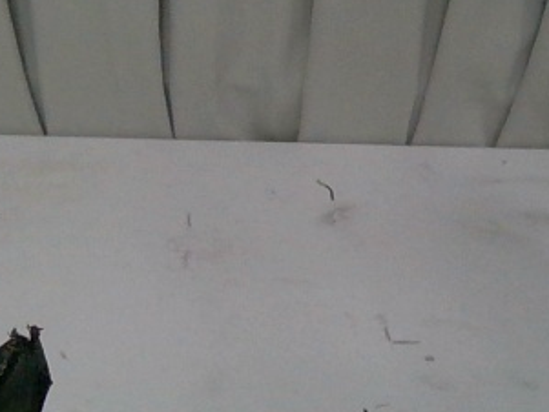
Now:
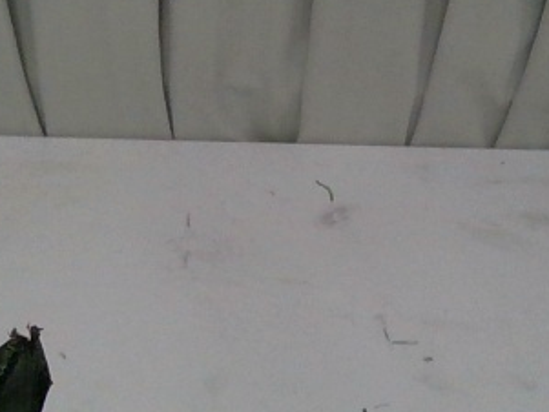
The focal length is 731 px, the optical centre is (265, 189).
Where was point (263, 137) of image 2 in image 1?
[264, 136]
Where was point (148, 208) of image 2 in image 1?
[149, 208]
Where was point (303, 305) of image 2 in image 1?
[304, 304]
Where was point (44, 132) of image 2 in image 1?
[45, 131]
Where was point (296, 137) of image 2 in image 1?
[297, 136]
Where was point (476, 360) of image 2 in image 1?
[478, 359]
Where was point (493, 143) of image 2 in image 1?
[494, 142]
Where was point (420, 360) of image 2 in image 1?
[421, 359]
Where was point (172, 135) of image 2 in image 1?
[173, 134]
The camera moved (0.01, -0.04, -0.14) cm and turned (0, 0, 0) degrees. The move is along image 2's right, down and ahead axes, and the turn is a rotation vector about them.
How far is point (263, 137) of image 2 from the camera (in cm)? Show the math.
In image 1: (264, 136)
Lens distortion: small
Without the rotation = (264, 136) rotated by (0, 0, 0) degrees = (264, 136)
Disparity in x = 264 − 263 = 1 px, too small to triangulate
Depth ≈ 70.1 cm
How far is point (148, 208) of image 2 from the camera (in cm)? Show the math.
In image 1: (149, 208)
Lens distortion: small
Without the rotation = (149, 208) rotated by (0, 0, 0) degrees = (149, 208)
Disparity in x = 149 − 148 = 1 px, too small to triangulate
Depth ≈ 60.0 cm
